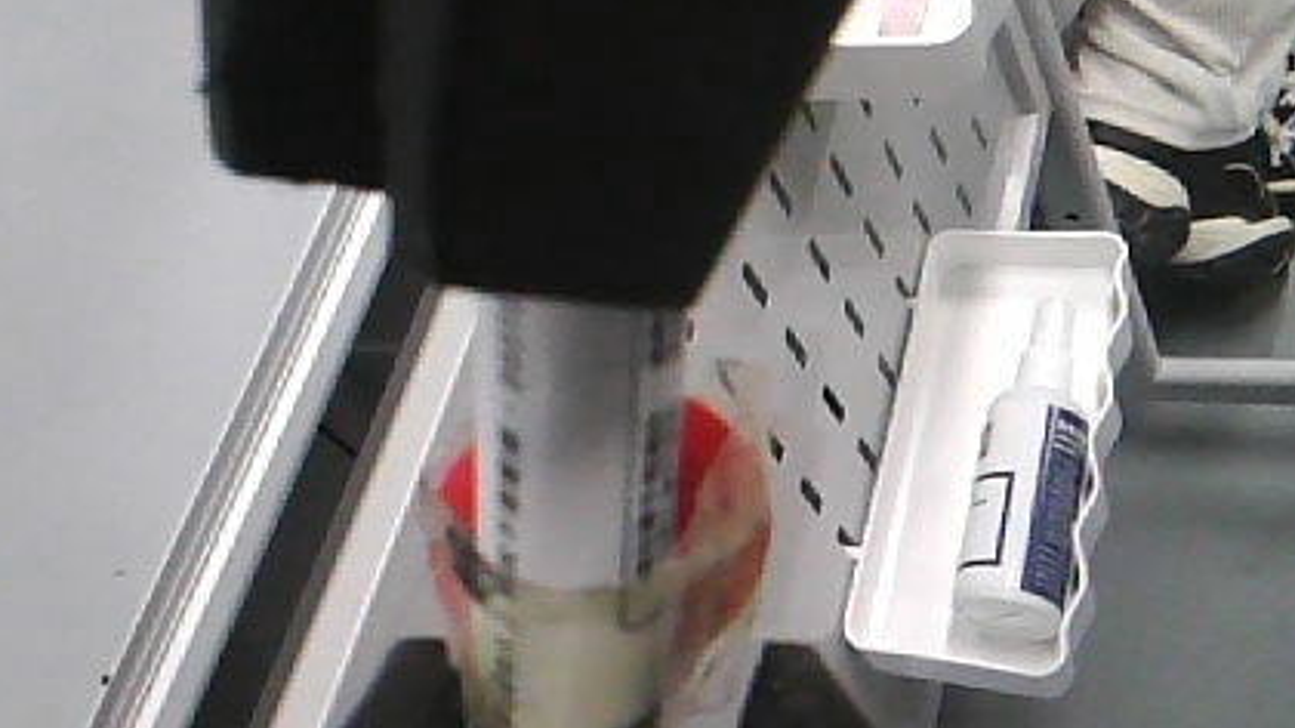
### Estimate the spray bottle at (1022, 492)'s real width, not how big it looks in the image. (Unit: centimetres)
4.0 centimetres

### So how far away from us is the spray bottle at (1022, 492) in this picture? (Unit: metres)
0.584 metres

